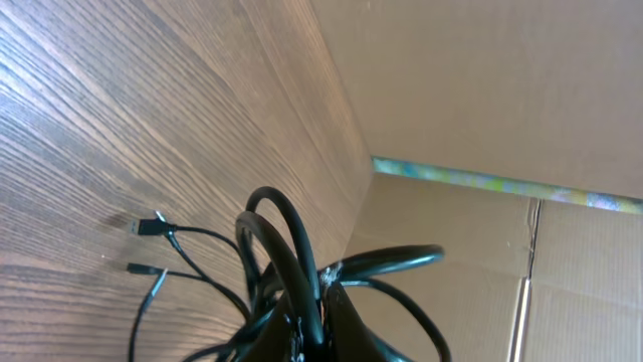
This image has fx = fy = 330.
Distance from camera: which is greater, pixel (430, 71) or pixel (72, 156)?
pixel (430, 71)
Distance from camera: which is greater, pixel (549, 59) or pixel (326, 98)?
pixel (326, 98)
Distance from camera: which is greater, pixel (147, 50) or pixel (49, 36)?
pixel (147, 50)
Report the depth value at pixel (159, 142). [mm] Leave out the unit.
377
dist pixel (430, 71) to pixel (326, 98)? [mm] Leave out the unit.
212
